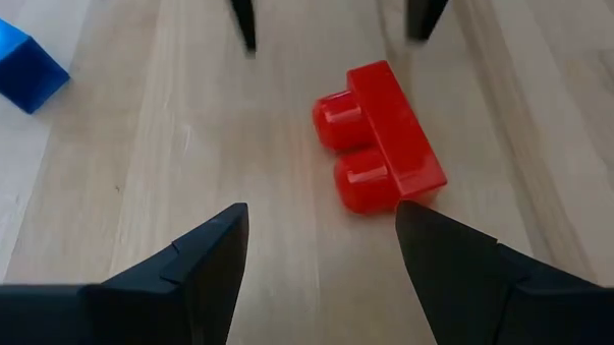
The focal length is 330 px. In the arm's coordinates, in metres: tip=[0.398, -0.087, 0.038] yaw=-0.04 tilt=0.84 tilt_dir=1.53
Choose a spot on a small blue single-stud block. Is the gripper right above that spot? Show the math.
Small blue single-stud block: pixel (6, 60)
Spot straight below the gripper: (314, 252)
Gap right in the image ~ -0.152 m
Gap up in the image ~ 0.087 m
Image right, in the arm's axes = (cos(yaw), sin(yaw)) = (cos(-0.04), sin(-0.04)) = (0.999, -0.040)
Image up, in the arm's axes = (-sin(yaw), cos(yaw)) = (0.040, 0.999)
Move = gap right * image right + gap up * image up = -0.152 * (0.999, -0.040) + 0.087 * (0.040, 0.999) = (-0.148, 0.093) m
Target = tip + move = (0.398, -0.087) + (-0.148, 0.093) = (0.250, 0.006) m
Distance to move = sqrt((-0.148)**2 + 0.093**2) = 0.175 m
Lined up (within 0.02 m)? 0.175 >= 0.02, so no
